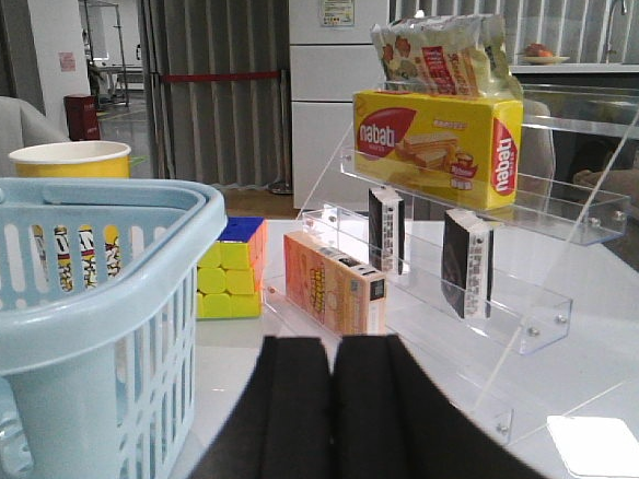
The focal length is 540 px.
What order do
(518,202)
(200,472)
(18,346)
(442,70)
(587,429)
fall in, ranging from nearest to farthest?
1. (200,472)
2. (18,346)
3. (587,429)
4. (518,202)
5. (442,70)

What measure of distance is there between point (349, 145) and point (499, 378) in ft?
0.973

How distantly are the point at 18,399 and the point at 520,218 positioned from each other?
0.385 m

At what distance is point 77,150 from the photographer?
628mm

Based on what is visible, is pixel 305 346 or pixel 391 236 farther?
pixel 391 236

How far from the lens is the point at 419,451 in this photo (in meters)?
0.077

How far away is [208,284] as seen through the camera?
0.572 meters

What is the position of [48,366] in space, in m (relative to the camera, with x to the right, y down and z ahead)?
(-0.104, 0.049, 0.209)

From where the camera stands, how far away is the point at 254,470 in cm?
7.5

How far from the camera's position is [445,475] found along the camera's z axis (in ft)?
0.236

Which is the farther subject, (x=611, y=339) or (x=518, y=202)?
(x=611, y=339)

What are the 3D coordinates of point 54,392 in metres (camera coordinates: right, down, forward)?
(-0.105, 0.061, 0.217)

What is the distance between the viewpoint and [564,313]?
15.55 inches

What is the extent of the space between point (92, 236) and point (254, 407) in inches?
13.89

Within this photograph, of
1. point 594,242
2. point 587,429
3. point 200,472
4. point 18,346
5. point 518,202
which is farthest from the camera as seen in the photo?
point 518,202

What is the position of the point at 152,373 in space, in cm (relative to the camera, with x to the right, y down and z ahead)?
(-9.3, 7.5, 30.4)

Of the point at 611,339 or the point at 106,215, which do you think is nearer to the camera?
the point at 106,215

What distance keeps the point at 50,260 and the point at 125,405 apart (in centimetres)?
18.4

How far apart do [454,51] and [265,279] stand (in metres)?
0.331

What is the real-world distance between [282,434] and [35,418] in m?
0.183

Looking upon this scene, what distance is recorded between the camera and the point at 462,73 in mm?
501

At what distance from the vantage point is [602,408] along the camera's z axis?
1.441 ft

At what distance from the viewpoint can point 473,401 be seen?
44.9 cm
